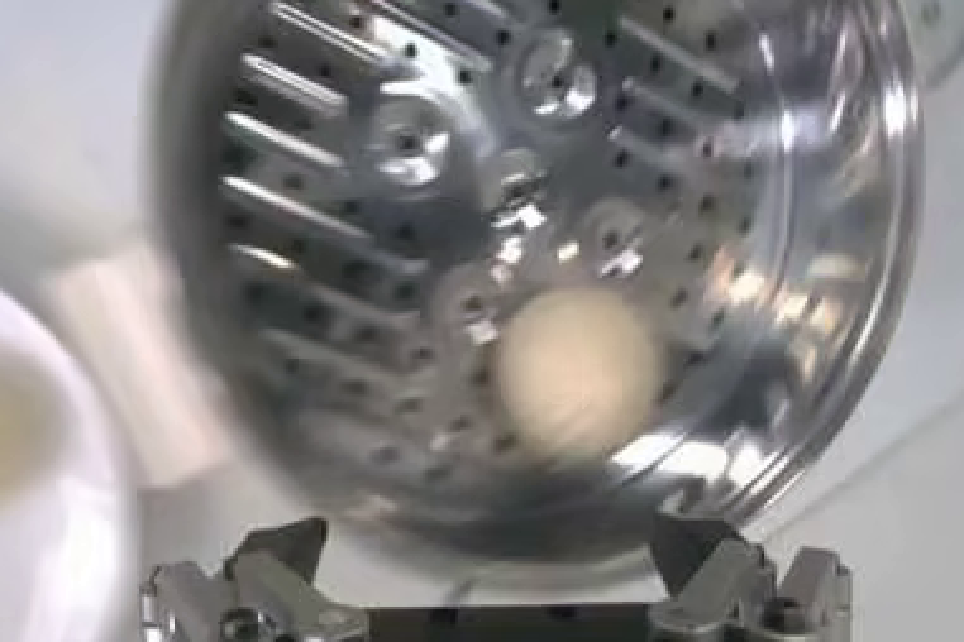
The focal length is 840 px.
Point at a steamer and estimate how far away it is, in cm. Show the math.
Location: (413, 104)
Edges: (163, 218), (914, 218)
Size in the image = 914 - 163 = 751 px
True size ≈ 28.7 cm
Depth = focal length · true size / size in the image = 840 · 28.7 / 751 = 32.1 cm
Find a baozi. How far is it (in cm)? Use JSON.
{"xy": [575, 370], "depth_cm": 33.6}
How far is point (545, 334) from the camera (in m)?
0.336
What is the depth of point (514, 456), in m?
0.352
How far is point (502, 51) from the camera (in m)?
0.344
